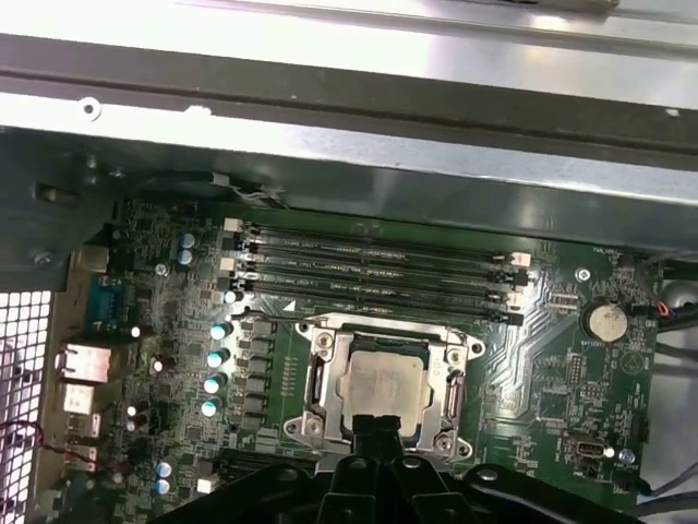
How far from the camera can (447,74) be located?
0.853ft

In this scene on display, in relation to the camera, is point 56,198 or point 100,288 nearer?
point 56,198

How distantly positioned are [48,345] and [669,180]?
243mm

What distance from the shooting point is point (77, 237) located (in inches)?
7.19

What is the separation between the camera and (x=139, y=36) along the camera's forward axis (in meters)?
0.262

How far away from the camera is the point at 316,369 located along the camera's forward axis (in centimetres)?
23.2

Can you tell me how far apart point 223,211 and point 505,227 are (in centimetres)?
14.8

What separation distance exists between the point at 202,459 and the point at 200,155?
168 millimetres

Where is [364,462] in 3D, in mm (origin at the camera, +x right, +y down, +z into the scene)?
(5, 53, 117)

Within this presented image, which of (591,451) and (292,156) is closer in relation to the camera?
(292,156)

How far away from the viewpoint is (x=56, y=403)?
20.9 centimetres

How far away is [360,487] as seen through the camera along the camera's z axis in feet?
0.332

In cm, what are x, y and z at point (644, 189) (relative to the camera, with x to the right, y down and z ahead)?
(6.0, -1.6, 8.6)

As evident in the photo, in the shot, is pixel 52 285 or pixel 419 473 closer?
pixel 419 473

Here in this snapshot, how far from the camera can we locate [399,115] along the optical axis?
8.6 cm

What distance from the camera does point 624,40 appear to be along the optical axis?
25.7 centimetres

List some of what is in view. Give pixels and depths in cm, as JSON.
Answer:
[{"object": "thin silvery square cpu cover", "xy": [382, 333], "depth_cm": 23.2}, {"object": "small pale silvery-beige square cpu", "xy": [382, 384], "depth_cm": 22.6}]

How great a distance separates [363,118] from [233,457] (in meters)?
0.208
